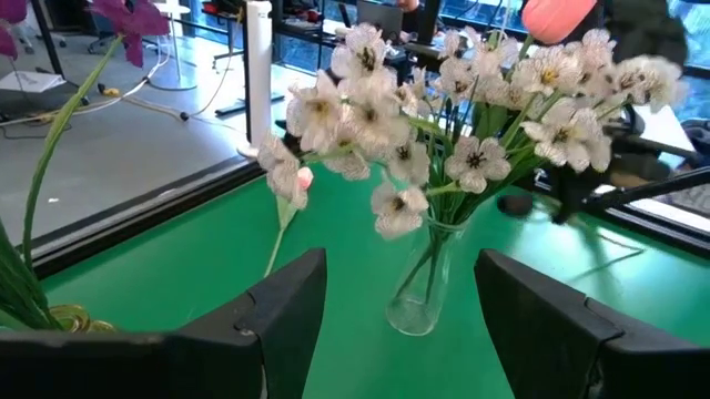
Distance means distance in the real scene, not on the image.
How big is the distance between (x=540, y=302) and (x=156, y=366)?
0.065 meters

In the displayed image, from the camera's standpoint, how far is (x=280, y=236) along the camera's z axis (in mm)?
485

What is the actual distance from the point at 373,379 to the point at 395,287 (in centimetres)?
10.5

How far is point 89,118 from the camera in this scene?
9.193ft

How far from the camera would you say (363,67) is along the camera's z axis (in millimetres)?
168

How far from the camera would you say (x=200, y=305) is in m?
0.378

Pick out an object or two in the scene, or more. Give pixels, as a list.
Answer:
- clear glass vase [427, 282]

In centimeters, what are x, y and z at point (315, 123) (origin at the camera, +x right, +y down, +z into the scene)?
(-2.0, -3.8, 17.4)

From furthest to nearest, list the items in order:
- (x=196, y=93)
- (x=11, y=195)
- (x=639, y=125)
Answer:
(x=196, y=93) > (x=11, y=195) > (x=639, y=125)

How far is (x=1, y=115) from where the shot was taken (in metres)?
2.518

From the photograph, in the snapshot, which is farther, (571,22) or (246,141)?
(246,141)

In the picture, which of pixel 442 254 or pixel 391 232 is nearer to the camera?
pixel 391 232

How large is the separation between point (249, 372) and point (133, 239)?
46.5 cm

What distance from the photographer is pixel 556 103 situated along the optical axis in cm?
22.4

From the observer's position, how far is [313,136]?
0.173 m

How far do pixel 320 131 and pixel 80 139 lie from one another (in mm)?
3070

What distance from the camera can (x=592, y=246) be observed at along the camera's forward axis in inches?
22.55

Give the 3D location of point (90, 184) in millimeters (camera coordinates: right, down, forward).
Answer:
(-1583, -107, 2102)
